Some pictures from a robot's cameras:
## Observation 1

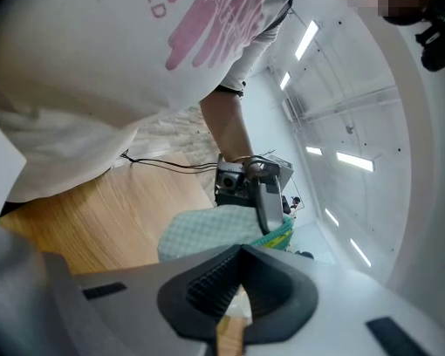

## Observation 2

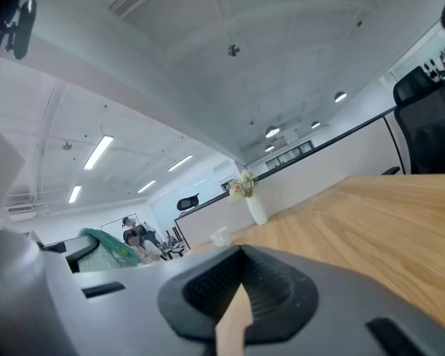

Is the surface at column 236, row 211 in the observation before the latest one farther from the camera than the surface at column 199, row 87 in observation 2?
No.
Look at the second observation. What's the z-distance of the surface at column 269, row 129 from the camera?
About 3.99 m.
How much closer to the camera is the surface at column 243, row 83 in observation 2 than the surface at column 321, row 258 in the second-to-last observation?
0.78 m.
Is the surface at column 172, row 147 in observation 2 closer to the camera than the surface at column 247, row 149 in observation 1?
No.
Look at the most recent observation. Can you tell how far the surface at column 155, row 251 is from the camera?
About 1.58 m.
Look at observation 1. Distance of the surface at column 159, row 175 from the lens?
About 0.44 m.
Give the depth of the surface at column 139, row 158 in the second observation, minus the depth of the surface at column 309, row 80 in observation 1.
1.36 m.
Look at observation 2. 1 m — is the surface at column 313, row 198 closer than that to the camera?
Yes.
